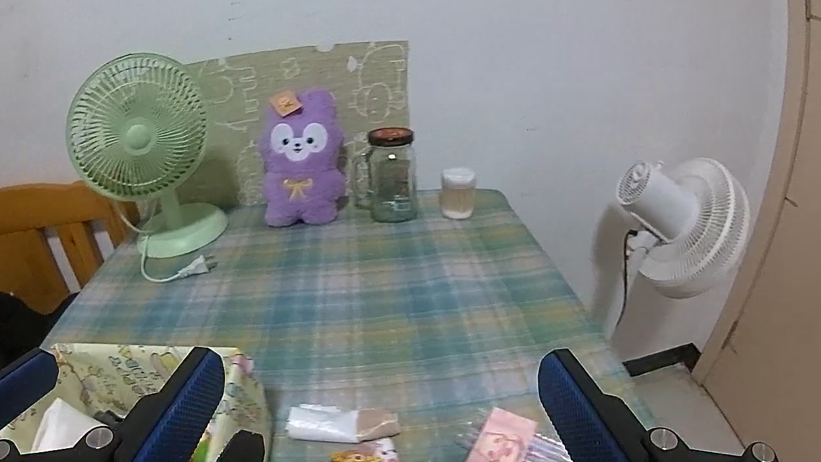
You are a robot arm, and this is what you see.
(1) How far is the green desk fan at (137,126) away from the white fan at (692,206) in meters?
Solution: Straight line: 0.915 m.
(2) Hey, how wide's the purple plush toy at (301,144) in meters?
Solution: It's about 0.123 m across.
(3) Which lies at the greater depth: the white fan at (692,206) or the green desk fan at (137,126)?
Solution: The white fan.
